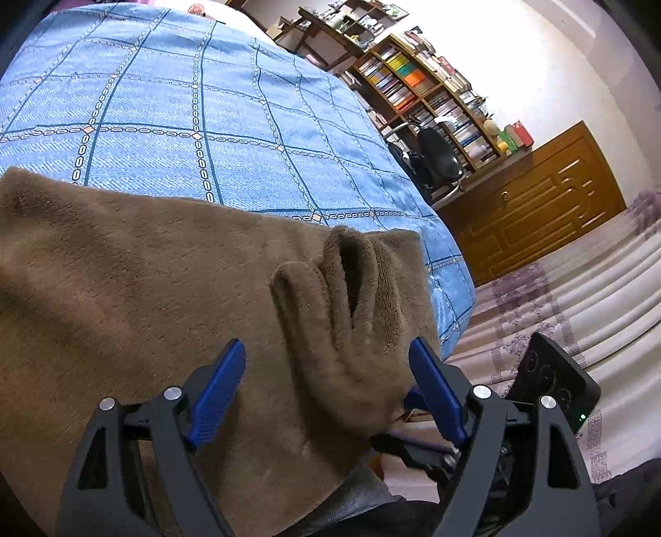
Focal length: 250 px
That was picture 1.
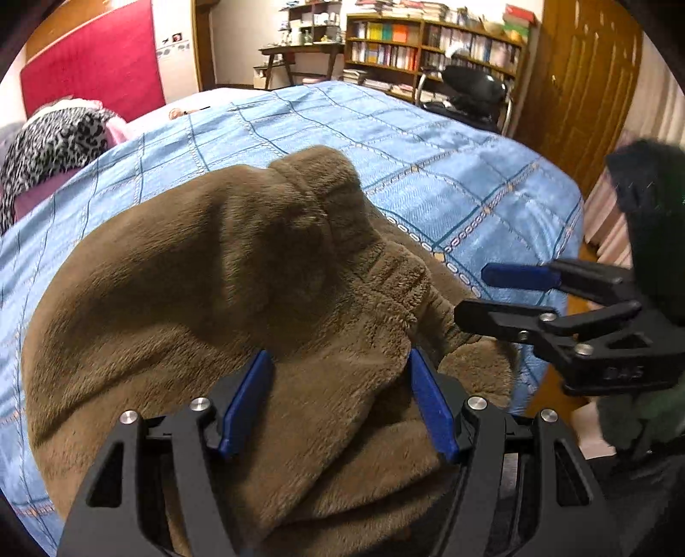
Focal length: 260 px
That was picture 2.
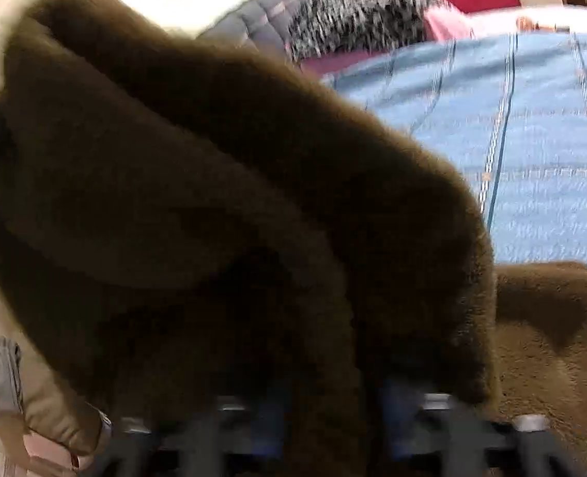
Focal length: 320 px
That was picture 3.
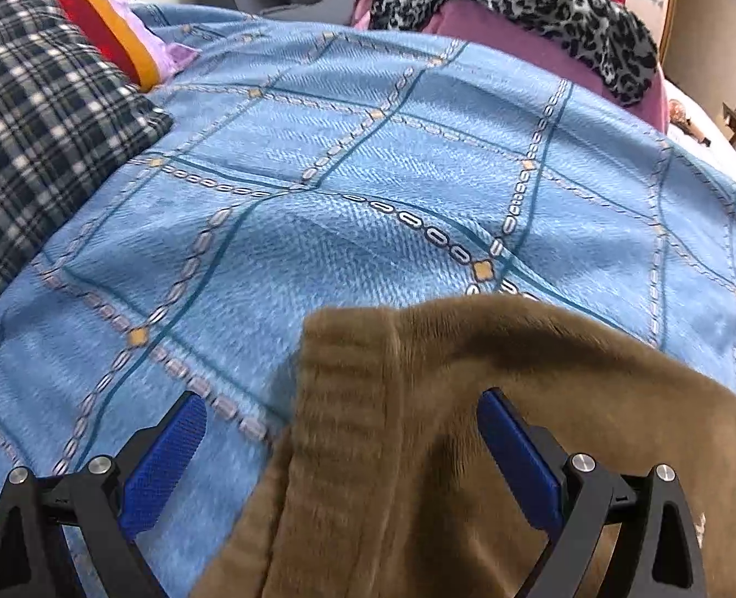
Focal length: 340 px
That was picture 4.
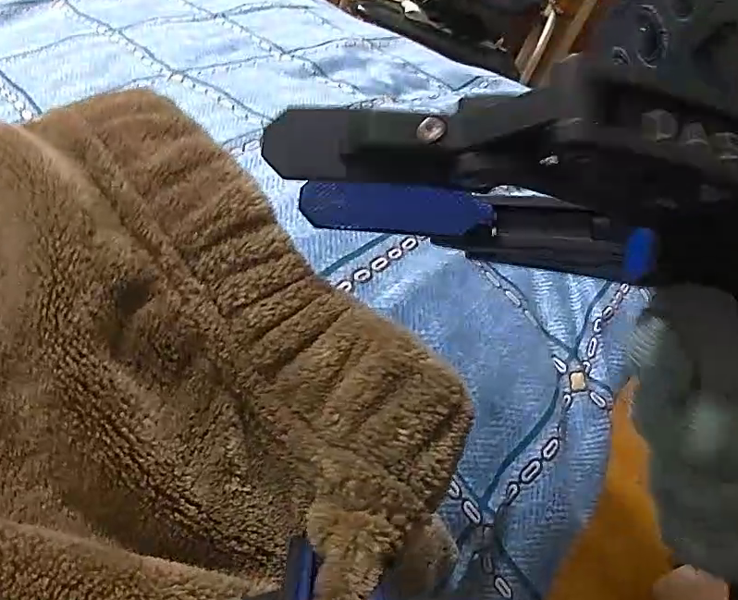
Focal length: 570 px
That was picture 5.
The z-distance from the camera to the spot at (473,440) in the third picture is 5.0 cm.
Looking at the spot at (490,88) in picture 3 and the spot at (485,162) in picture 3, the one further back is the spot at (490,88) in picture 3.
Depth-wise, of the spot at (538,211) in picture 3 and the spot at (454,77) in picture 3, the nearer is the spot at (538,211) in picture 3.
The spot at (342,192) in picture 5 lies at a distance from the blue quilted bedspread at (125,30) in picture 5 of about 44.3 cm.
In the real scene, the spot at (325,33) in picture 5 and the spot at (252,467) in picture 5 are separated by 58.0 cm, point to point.
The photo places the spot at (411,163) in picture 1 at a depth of 143.4 cm.
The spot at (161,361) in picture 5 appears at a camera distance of 11.7 cm.
